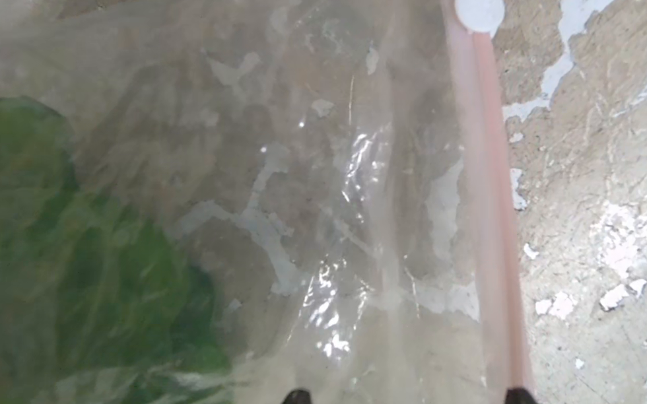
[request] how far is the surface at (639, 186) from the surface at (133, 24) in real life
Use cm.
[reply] Straight line: 20.9 centimetres.
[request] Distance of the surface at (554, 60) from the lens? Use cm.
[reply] Close to 14.6 centimetres.
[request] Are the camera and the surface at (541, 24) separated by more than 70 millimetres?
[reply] yep
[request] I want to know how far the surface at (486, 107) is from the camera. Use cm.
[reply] Somewhere near 15.5 centimetres.
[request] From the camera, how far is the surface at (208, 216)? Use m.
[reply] 0.201 metres.
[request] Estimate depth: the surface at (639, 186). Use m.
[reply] It's about 0.143 metres away.
